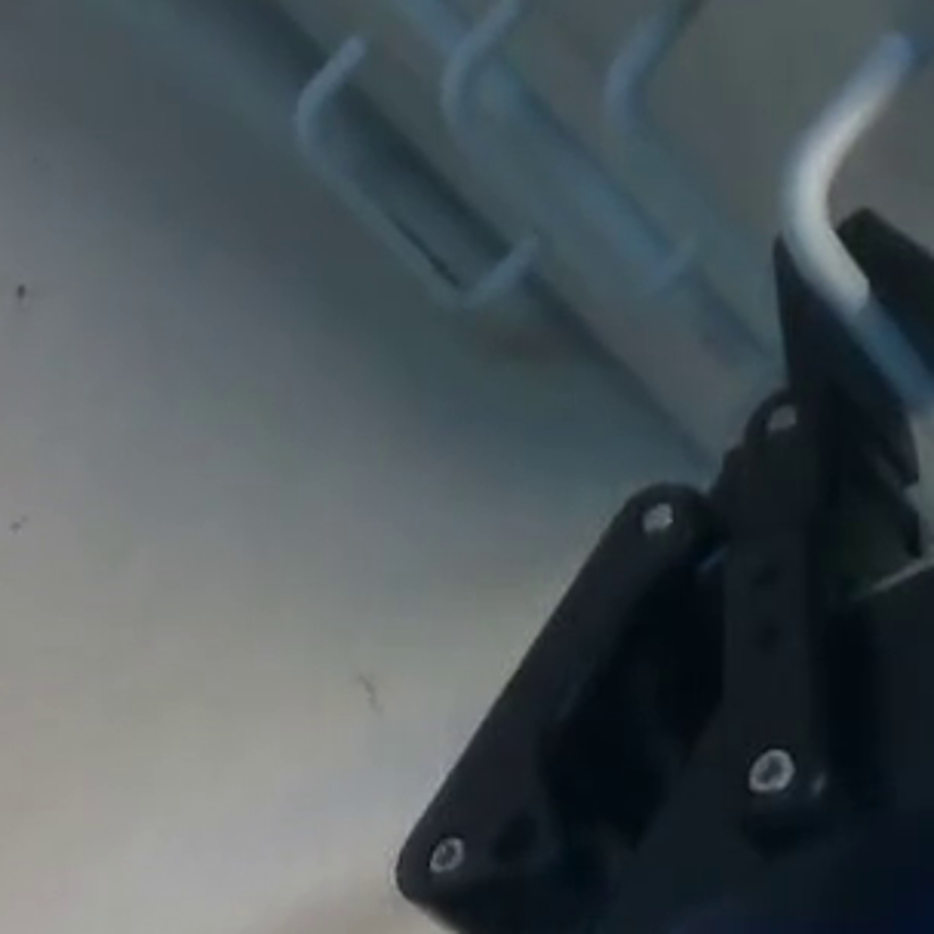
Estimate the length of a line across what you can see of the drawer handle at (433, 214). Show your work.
Real size ≈ 7.4 cm
Edges: (313, 77), (505, 297)
Size in the image = √((505 − 313)² + (297 − 77)²) = 292 px
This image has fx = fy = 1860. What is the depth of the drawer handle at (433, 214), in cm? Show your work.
Depth = focal length × real size / size in the image = 1860 × 7.4 / 292 = 47.1 cm
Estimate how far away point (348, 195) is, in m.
0.465
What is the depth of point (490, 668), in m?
0.544
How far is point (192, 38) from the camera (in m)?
0.467
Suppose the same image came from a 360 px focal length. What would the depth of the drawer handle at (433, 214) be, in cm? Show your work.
Depth = focal length × real size / size in the image = 360 × 7.4 / 292 = 9.1 cm
